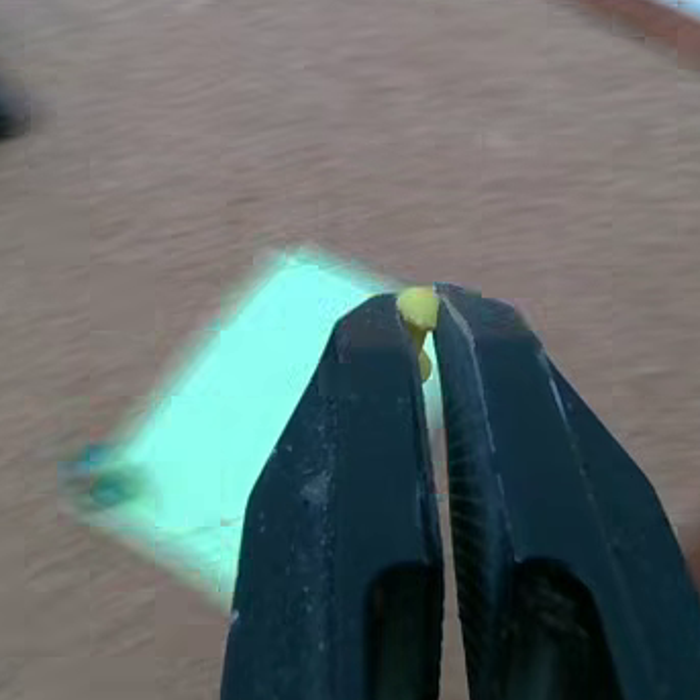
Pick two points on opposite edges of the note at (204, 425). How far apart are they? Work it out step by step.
True span ≈ 7.3 cm
Edge pixels: (141, 554), (290, 254)
Span in pixels = √((290 - 141)² + (554 - 254)²) = 335 px
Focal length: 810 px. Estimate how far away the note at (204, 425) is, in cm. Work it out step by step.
Distance from the camera = focal length × true span / span in pixels = 810 × 7.3 / 335 = 17.7 cm
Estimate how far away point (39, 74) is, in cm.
24.7
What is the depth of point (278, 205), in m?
0.202
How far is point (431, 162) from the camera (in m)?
0.207
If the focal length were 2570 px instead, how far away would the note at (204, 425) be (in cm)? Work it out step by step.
Distance from the camera = focal length × true span / span in pixels = 2570 × 7.3 / 335 = 56.0 cm
